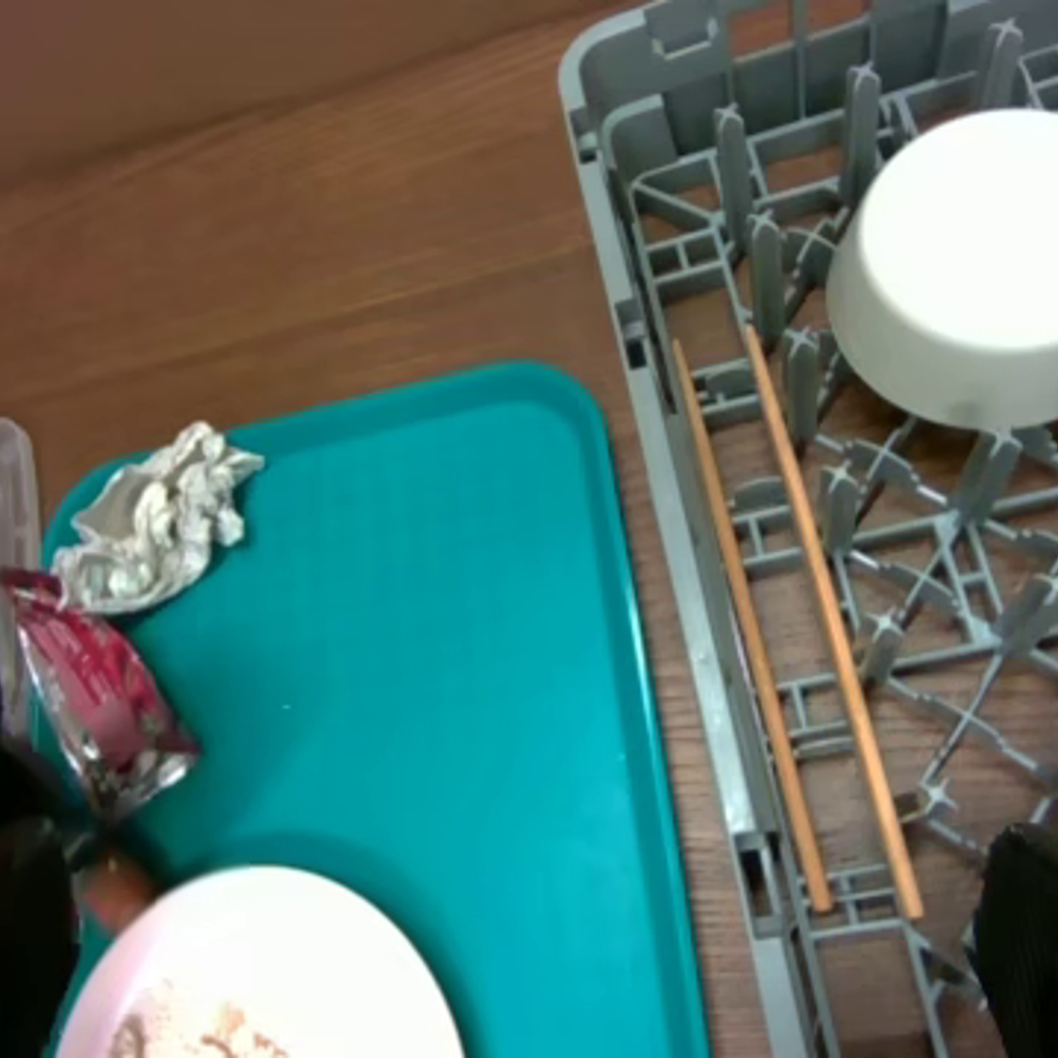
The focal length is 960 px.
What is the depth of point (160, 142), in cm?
60.1
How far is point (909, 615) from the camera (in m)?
0.374
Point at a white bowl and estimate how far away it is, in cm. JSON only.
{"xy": [997, 265], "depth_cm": 32.6}
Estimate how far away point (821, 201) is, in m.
0.441
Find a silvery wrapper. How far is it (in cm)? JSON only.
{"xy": [166, 515], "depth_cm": 46.3}
